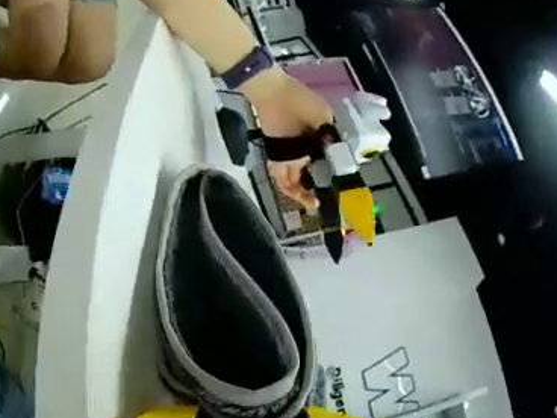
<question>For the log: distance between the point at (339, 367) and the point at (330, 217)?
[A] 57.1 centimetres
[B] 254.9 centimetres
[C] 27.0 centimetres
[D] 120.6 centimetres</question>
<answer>[B] 254.9 centimetres</answer>
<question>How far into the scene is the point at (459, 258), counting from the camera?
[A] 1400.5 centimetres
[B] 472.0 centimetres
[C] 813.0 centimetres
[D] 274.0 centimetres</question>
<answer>[D] 274.0 centimetres</answer>
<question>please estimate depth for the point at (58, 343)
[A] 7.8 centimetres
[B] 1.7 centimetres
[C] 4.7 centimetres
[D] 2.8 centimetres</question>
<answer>[A] 7.8 centimetres</answer>
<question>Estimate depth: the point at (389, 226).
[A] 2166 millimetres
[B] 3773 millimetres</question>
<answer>[B] 3773 millimetres</answer>
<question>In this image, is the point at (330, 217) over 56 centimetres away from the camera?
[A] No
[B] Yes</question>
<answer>[A] No</answer>
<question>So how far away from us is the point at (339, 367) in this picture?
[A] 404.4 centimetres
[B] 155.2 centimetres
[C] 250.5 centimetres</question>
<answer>[C] 250.5 centimetres</answer>
